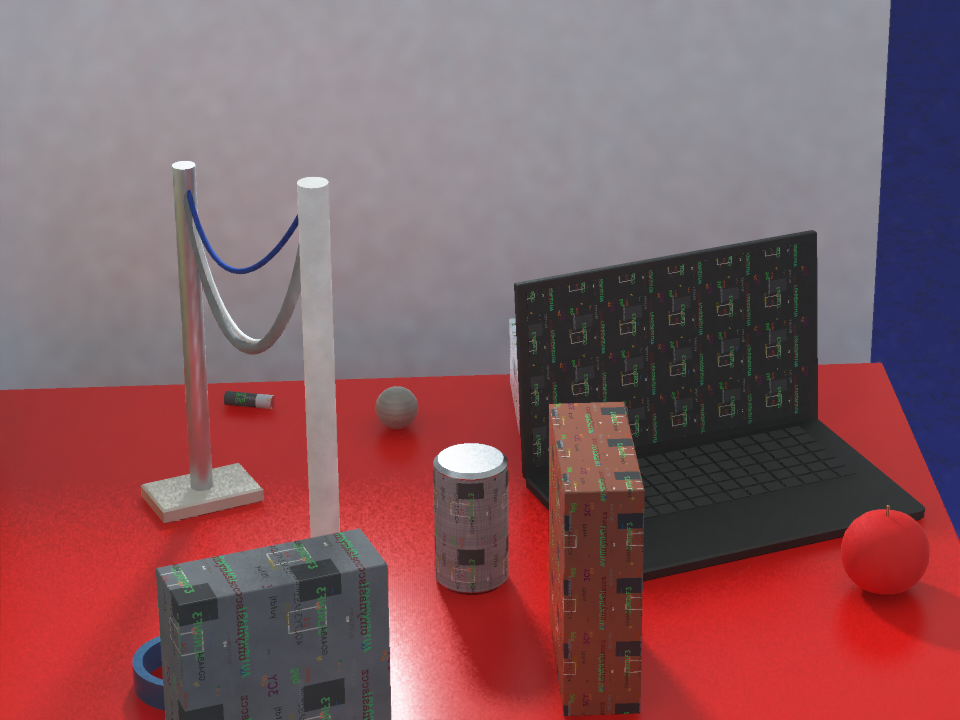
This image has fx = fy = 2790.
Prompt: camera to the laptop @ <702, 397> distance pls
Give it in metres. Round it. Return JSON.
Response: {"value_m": 2.7}

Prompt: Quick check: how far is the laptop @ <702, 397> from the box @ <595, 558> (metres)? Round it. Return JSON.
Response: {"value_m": 0.5}

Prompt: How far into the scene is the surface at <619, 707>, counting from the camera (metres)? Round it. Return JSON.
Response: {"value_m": 2.3}

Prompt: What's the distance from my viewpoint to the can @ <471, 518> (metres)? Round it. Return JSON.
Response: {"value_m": 2.5}

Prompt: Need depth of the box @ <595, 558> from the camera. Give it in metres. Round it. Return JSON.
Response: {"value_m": 2.2}

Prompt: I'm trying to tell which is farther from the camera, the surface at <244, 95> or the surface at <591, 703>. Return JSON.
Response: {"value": "surface at <244, 95>"}

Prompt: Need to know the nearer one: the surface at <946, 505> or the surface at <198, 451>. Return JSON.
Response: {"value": "surface at <198, 451>"}

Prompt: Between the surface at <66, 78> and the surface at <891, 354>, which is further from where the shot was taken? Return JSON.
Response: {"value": "surface at <891, 354>"}

